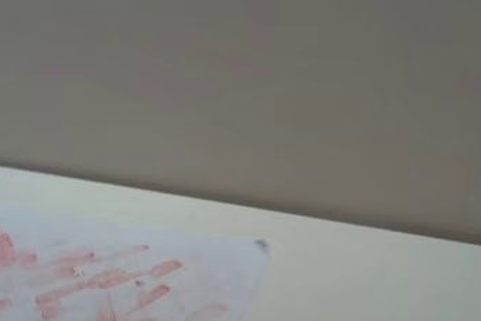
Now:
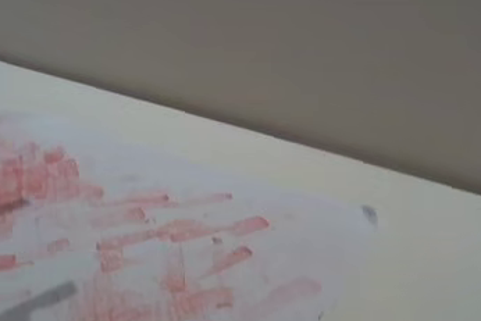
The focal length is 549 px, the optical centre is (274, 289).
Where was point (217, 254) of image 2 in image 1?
[140, 294]
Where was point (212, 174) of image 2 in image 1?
[129, 231]
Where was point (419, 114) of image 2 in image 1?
[292, 165]
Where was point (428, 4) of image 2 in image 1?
[283, 82]
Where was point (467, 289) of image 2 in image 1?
[344, 293]
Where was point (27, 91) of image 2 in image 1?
out of view
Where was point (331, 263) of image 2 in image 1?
[235, 288]
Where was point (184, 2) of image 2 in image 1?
[91, 96]
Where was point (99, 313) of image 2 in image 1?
out of view
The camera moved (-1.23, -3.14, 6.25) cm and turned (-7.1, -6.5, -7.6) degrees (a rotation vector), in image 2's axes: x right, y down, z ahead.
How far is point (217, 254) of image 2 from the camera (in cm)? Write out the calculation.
In image 1: (140, 294)
Lens distortion: small
Without the rotation = (140, 294) rotated by (7.1, 6.5, 7.6) degrees = (209, 213)
Disparity in y = 213 - 254 = -41 px
Pixels from centre = 213 - 289 = -76 px
Depth = (focal length · move down - pixels from centre · move ahead) / disparity = (549 · (-3.14) - (-76) · 6.25) / (-41) = (-1723.86 - (-475)) / (-41) = -1248.86 / (-41) = 30.5 cm
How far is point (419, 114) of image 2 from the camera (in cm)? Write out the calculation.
In image 1: (292, 165)
Lens distortion: small
Without the rotation = (292, 165) rotated by (7.1, 6.5, 7.6) degrees = (378, 97)
Disparity in x = 378 - 419 = -41 px
Pixels from centre = 378 - 274 = 104 px
Depth = (focal length · move right - pixels from centre · move ahead) / disparity = (549 · (-1.23) - 104 · 6.25) / (-41) = (-675.27 - 650) / (-41) = -1325.27 / (-41) = 32.3 cm
